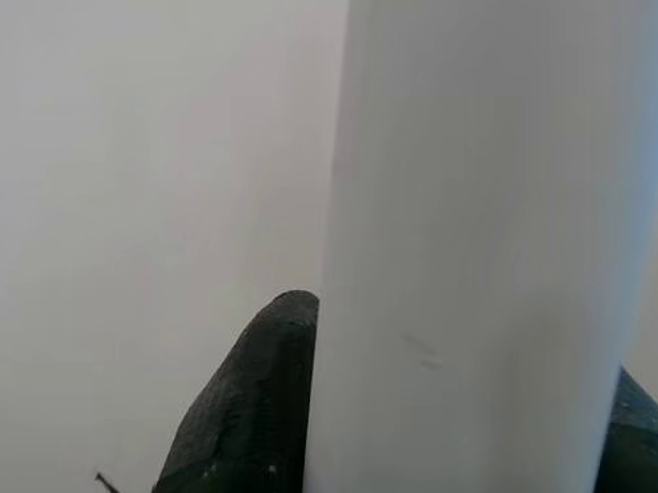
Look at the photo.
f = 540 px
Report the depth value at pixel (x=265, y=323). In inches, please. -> 3.2 inches
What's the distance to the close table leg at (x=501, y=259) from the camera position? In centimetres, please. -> 6.0 centimetres
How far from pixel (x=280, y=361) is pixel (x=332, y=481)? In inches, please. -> 0.7 inches
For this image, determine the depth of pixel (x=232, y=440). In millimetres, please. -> 61 millimetres
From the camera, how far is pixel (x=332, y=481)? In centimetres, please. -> 6.2 centimetres
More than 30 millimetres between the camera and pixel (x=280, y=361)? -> Yes
